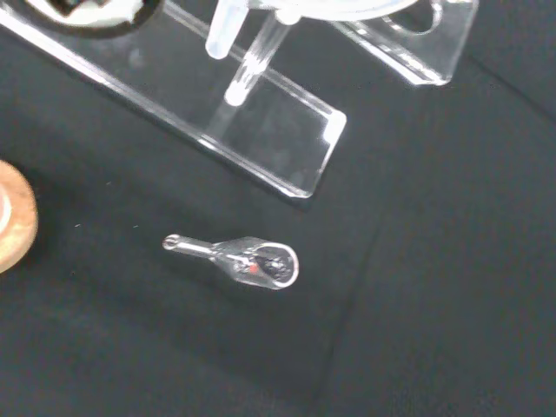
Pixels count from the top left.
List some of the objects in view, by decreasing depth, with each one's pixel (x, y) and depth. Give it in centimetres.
clear acrylic stand: [283, 135]; 47.7 cm
clear plastic scoop: [248, 261]; 41.0 cm
round wooden object: [18, 214]; 35.1 cm

